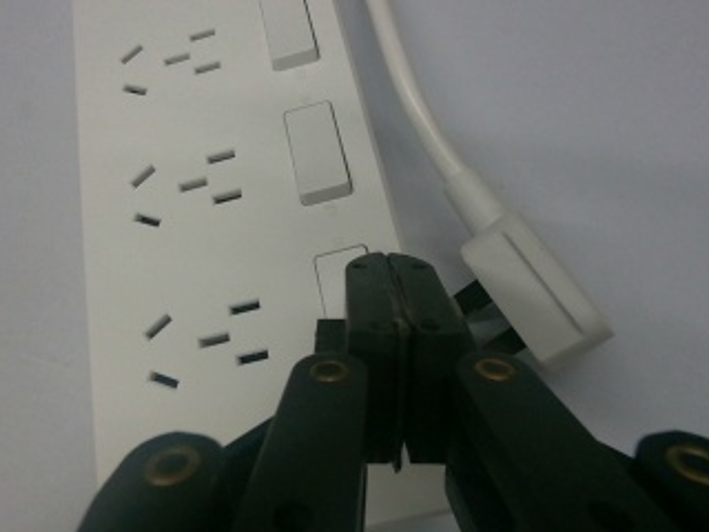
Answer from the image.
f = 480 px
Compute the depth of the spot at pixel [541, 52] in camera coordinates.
16 centimeters
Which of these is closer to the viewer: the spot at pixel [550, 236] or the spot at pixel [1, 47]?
the spot at pixel [550, 236]
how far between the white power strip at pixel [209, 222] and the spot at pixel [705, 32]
17 centimeters
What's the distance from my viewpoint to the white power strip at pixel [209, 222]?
13 centimeters
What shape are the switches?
They are rectangular.
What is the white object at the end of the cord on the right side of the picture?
It is an electrical plug.
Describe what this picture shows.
A dark gripper with closed jaws is held over a white power strip with switches, and a white plug on a cord lies beside it on a pale surface.
